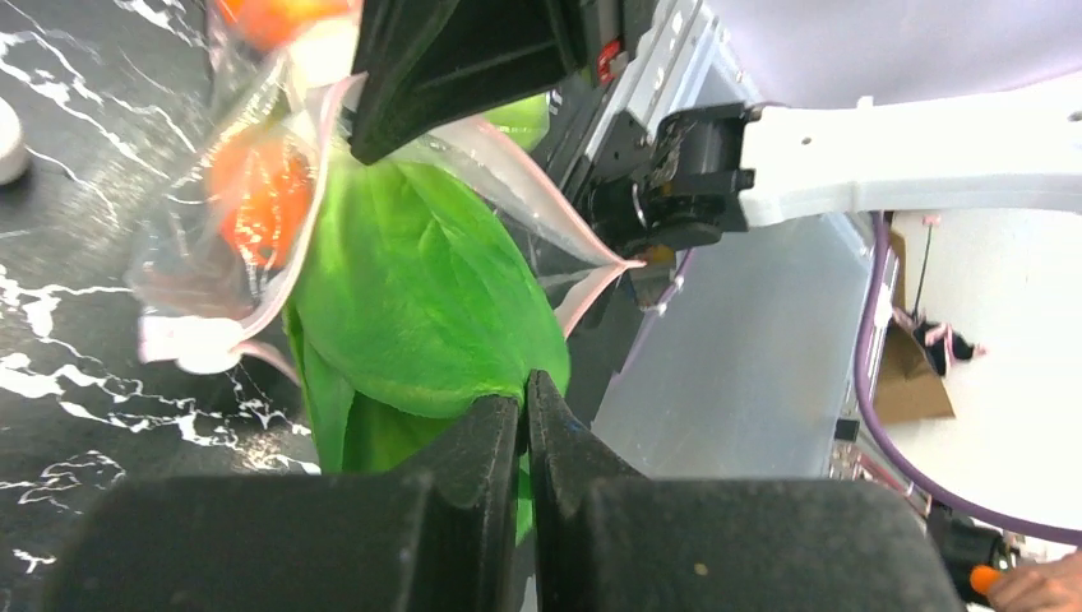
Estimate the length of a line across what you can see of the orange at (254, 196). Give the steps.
Physical size ≈ 4.2 cm
Endpoints: (234, 251), (278, 135)
Apparent size = sqrt((278 - 234)^2 + (251 - 135)^2) = 124 px
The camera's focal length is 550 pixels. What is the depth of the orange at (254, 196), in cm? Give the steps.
Distance = focal length * physical size / apparent size = 550 * 4.2 / 124 = 18.6 cm
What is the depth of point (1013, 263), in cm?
212.9
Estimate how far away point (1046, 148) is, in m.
0.279
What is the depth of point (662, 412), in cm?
51.7
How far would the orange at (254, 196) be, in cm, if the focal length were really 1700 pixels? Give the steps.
Distance = focal length * physical size / apparent size = 1700 * 4.2 / 124 = 57.6 cm
